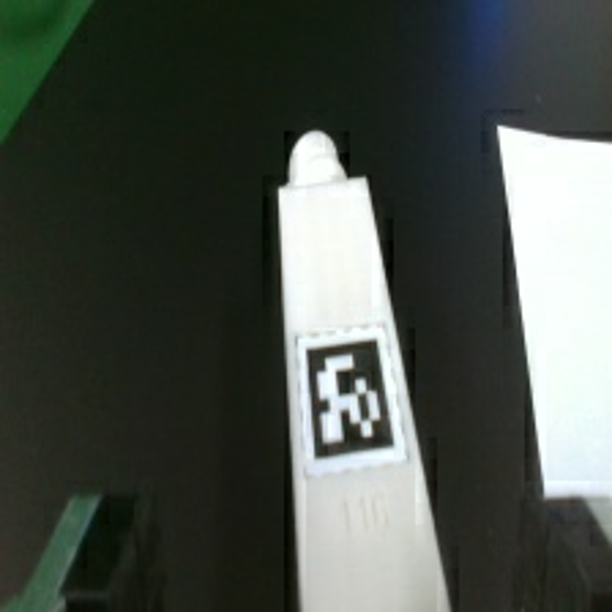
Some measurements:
the square tag at pixel x=351, y=419 est. width (centimeters) = 2.3
the square tag at pixel x=351, y=419 depth from viewpoint (centimeters) = 10.4
